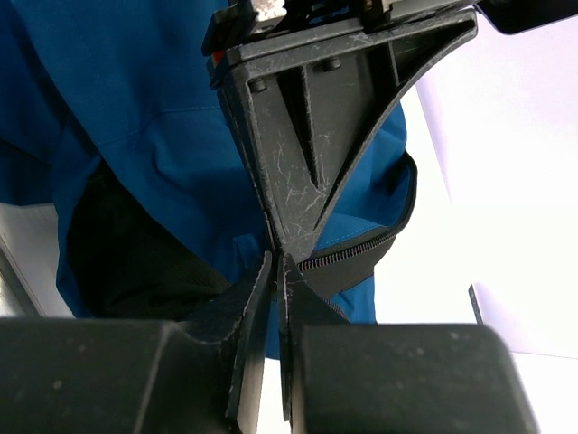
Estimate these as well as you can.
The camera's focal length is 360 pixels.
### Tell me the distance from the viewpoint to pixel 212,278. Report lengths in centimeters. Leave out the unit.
22.9

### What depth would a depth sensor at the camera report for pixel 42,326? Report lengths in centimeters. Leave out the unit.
3.4

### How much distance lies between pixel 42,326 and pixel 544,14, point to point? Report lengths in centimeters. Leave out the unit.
21.0

